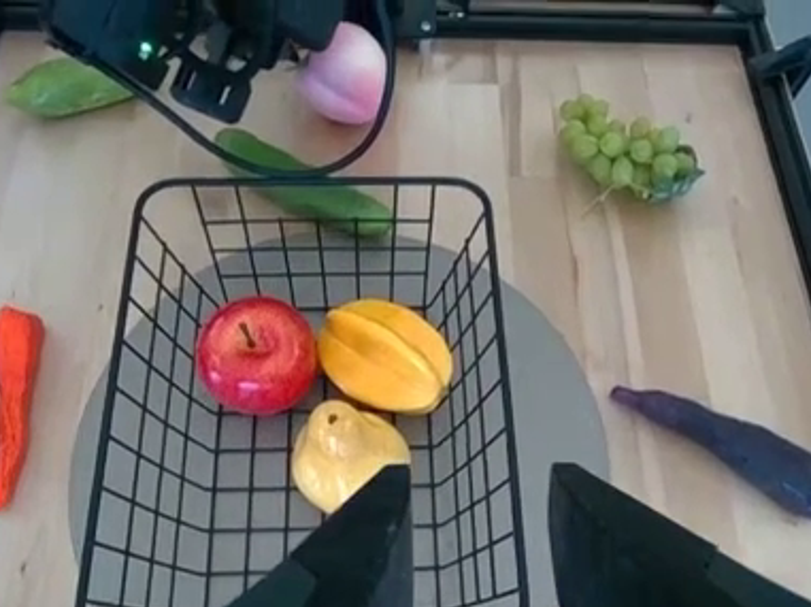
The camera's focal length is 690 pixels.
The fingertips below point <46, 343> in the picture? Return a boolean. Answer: true
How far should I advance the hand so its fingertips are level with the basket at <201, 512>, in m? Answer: 0.317 meters
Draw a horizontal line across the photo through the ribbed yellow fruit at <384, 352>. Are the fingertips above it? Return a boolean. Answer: false
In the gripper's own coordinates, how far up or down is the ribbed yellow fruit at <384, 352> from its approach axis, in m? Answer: 0.090 meters down
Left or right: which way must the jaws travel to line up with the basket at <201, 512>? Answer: left
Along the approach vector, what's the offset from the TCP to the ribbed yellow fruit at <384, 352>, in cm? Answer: 34.3 centimeters
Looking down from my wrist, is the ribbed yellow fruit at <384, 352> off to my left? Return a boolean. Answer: true
